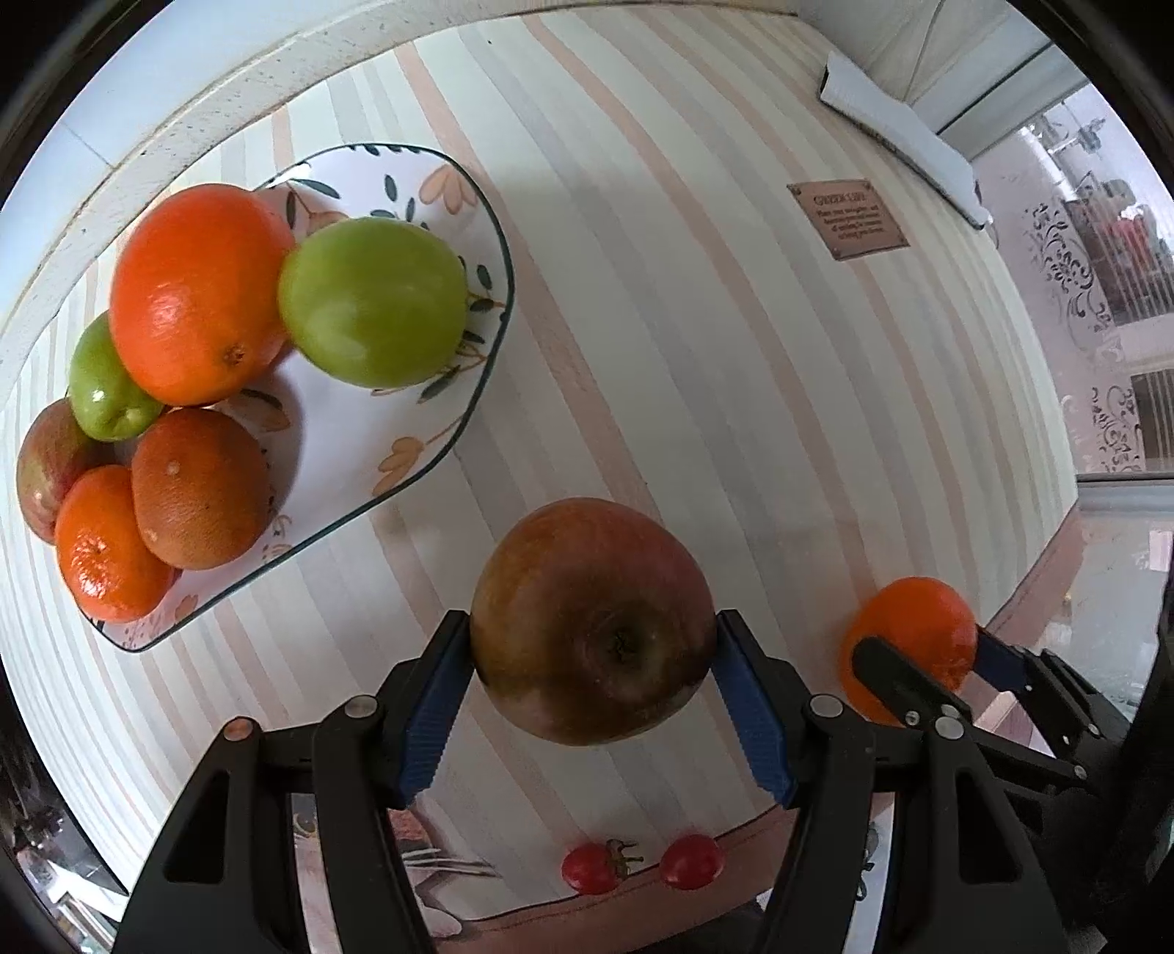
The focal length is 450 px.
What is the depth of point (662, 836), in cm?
16.2
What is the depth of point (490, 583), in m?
0.097
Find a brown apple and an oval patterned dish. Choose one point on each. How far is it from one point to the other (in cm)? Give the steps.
Brown apple: pixel (593, 630), depth ≈ 8.8 cm
Oval patterned dish: pixel (340, 448), depth ≈ 14.2 cm
Difference in the image plane ≈ 10.0 cm
Depth difference = 14.2 - 8.8 = 5.4 cm
Total distance = √(difference in the image plane² + depth difference²) = √(10.0² + 5.4²) = 11.4 cm
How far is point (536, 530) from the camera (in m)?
0.099
